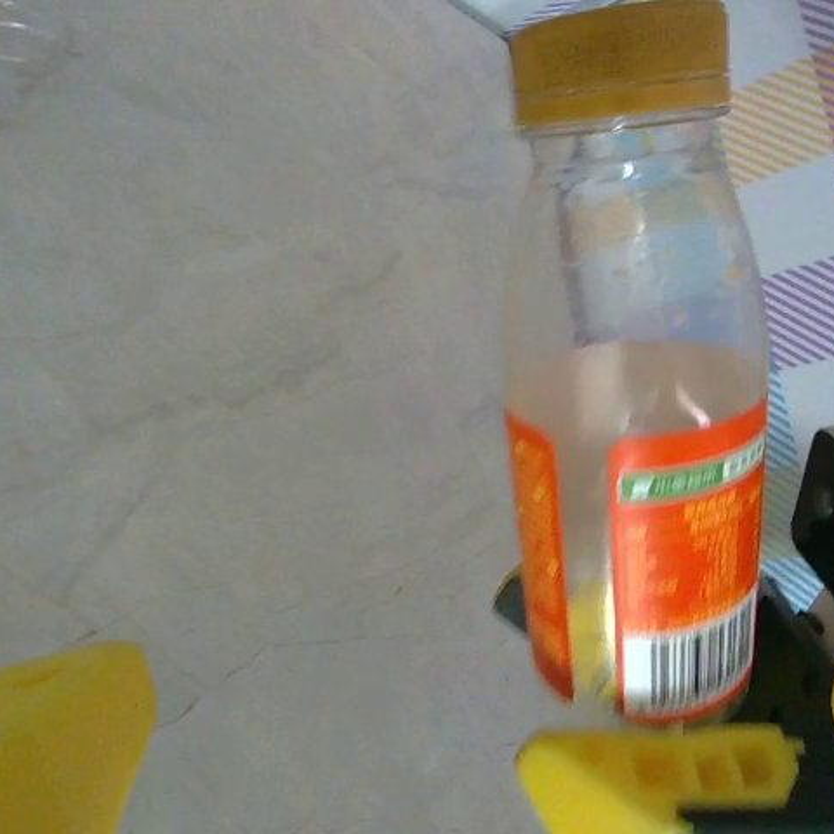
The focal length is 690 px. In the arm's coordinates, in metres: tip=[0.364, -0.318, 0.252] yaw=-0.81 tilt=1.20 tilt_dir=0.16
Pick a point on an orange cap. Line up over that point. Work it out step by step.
Orange cap: pixel (638, 59)
Going straight down, the gripper lands: left of the picture
Gap right in the picture ≈ 0.002 m
Gap up in the picture ≈ 0.101 m
Picture right, in the arm's axes = (cos(yaw), sin(yaw)) = (cos(-0.81), sin(-0.81)) = (0.689, -0.724)
Picture up, in the arm's axes = (-sin(yaw), cos(yaw)) = (0.724, 0.689)
Move = gap right × picture right + gap up × picture up = 0.002 × (0.689, -0.724) + 0.101 × (0.724, 0.689) = (0.075, 0.068) m
Goal = tip + move = (0.364, -0.318) + (0.075, 0.068) = (0.439, -0.250) m
Distance to move = √(0.075² + 0.068²) = 0.101 m
Lined up to begin with (within 0.02 m)? 0.101 ≥ 0.02, so no
